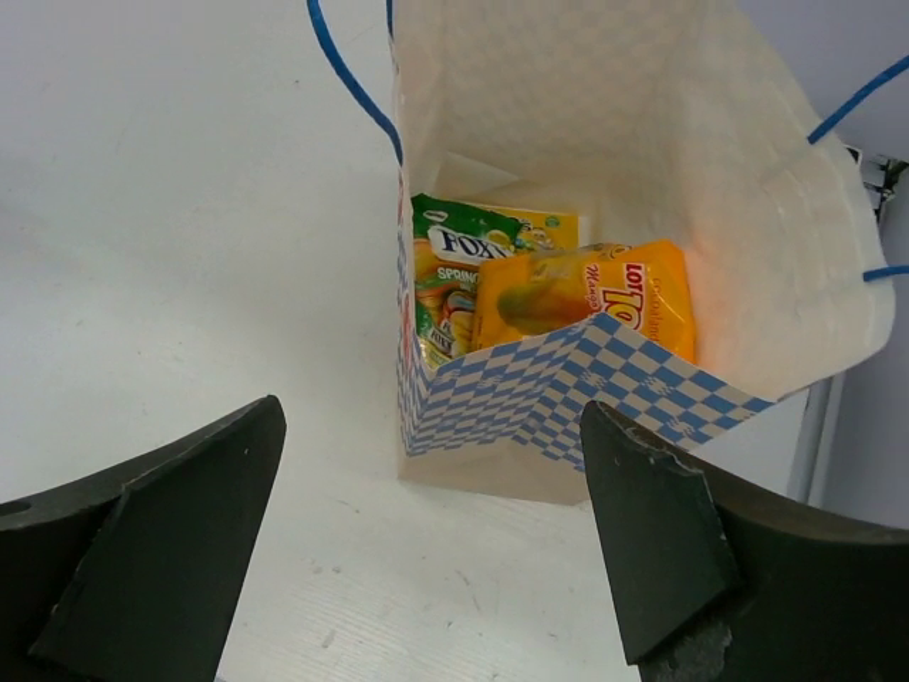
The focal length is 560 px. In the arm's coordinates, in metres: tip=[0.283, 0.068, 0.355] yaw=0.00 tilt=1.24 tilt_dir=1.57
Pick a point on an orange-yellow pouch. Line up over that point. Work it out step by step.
Orange-yellow pouch: at (590, 299)
Spot straight below the gripper: (440, 509)
Error right in the picture ≈ 0.101 m
Error up in the picture ≈ 0.130 m
Picture right, in the arm's axes = (cos(yaw), sin(yaw)) = (cos(0.00), sin(0.00)) = (1.000, 0.000)
Picture up, in the arm's axes = (-sin(yaw), cos(yaw)) = (0.000, 1.000)
Move = error right × picture right + error up × picture up = 0.101 × (1.000, 0.000) + 0.130 × (0.000, 1.000) = (0.101, 0.130) m
Target = tip + move = (0.283, 0.068) + (0.101, 0.130) = (0.384, 0.198) m
Distance to move = √(0.101² + 0.130²) = 0.165 m
Lined up already (within 0.02 m)? 0.165 ≥ 0.02, so no
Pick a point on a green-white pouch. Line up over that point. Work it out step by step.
Green-white pouch: at (469, 233)
Spot straight below the gripper: (440, 509)
Error right in the picture ≈ 0.020 m
Error up in the picture ≈ 0.214 m
Picture right, in the arm's axes = (cos(yaw), sin(yaw)) = (cos(0.00), sin(0.00)) = (1.000, 0.000)
Picture up, in the arm's axes = (-sin(yaw), cos(yaw)) = (0.000, 1.000)
Move = error right × picture right + error up × picture up = 0.020 × (1.000, 0.000) + 0.214 × (0.000, 1.000) = (0.020, 0.214) m
Target = tip + move = (0.283, 0.068) + (0.020, 0.214) = (0.303, 0.282) m
Distance to move = √(0.020² + 0.214²) = 0.215 m
Lined up already (within 0.02 m)? 0.215 ≥ 0.02, so no
